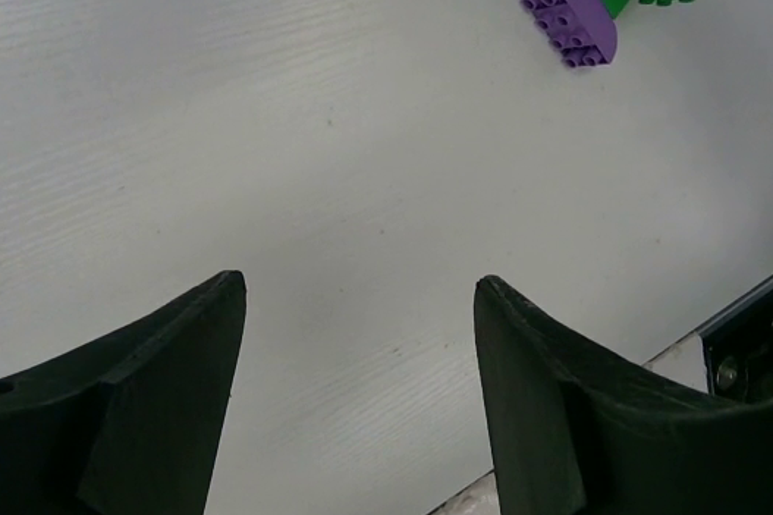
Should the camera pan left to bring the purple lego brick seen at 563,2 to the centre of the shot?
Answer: no
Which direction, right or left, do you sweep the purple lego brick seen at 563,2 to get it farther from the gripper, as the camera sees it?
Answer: right
